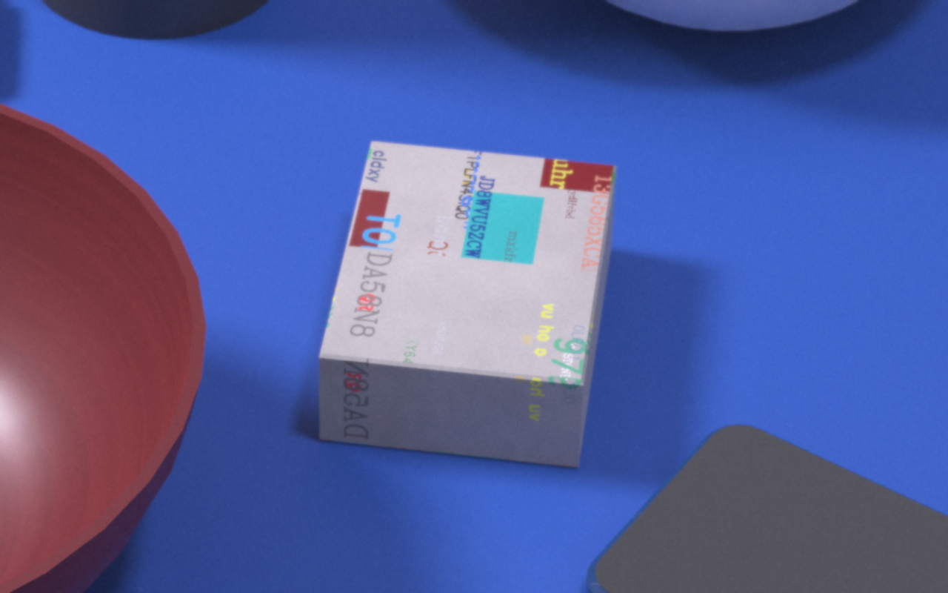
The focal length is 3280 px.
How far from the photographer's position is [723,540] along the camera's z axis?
30.69 inches

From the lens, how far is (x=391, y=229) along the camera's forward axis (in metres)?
0.83

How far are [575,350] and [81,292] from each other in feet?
0.40

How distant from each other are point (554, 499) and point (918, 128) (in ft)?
0.59

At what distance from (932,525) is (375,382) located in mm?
138

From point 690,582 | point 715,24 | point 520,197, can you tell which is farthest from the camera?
point 715,24

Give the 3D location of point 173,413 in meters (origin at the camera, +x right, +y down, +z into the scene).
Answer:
(-0.068, 0.027, 0.748)

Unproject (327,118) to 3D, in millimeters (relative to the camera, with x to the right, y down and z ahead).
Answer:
(-41, -49, 910)

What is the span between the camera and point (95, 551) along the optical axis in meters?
0.70

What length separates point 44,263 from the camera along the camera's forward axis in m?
0.81

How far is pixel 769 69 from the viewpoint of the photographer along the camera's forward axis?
93.2cm

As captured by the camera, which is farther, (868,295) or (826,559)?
(868,295)

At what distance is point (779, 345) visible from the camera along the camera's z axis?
84.4 cm

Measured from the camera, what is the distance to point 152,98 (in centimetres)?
91.5

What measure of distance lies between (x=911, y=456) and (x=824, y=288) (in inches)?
2.56

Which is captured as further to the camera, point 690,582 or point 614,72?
point 614,72

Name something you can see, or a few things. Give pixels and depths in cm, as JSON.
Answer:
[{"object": "box", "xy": [469, 305], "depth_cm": 80.9}]

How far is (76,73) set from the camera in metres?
0.92
